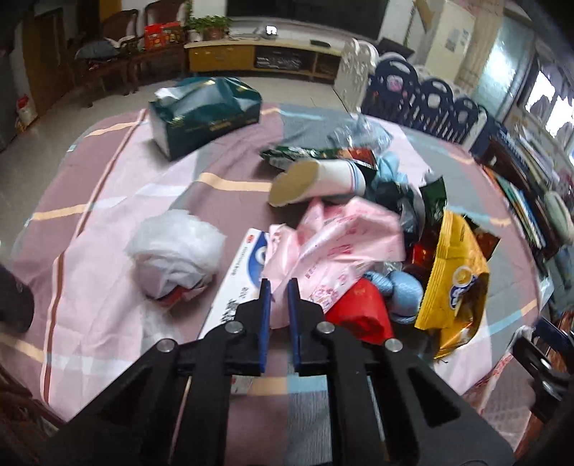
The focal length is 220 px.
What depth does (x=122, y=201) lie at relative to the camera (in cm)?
21.2

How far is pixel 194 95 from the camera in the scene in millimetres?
243

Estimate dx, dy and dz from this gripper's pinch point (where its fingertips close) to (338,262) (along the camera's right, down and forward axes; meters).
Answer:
(0.043, -0.012, 0.020)

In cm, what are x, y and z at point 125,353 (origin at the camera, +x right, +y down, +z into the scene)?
(-12.8, 10.3, 13.0)

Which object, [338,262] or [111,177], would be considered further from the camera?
[111,177]

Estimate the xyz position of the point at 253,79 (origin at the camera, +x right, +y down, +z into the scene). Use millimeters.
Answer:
(-225, -1419, 1714)

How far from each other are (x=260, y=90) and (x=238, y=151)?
166.5 centimetres

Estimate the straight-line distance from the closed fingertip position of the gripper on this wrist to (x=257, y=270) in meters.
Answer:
0.045

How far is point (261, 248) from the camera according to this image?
185 mm

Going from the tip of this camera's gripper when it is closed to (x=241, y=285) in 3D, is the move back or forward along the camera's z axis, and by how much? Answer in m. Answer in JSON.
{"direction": "forward", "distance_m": 0.033}

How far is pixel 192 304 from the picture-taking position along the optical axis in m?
0.170

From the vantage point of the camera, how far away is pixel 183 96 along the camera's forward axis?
0.238m

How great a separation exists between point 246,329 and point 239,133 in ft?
0.947

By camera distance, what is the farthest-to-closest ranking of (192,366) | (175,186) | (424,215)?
1. (175,186)
2. (424,215)
3. (192,366)

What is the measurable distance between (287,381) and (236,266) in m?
0.102

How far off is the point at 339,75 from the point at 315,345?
2.225m

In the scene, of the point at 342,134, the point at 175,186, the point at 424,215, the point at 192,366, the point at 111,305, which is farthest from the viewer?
the point at 342,134

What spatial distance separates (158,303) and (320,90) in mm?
2142

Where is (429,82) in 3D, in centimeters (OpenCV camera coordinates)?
(106.4, -104.0, 100.3)

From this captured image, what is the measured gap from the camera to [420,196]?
0.610 feet

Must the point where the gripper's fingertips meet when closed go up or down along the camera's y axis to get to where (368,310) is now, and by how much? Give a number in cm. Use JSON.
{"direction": "down", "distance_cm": 2.1}

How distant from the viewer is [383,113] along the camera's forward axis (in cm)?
128.9

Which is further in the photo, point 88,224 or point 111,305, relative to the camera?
point 88,224

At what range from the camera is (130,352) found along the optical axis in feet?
0.437

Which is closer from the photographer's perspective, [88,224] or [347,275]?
[347,275]

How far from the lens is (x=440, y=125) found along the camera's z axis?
128.2 cm

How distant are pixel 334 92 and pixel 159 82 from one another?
1.782 m
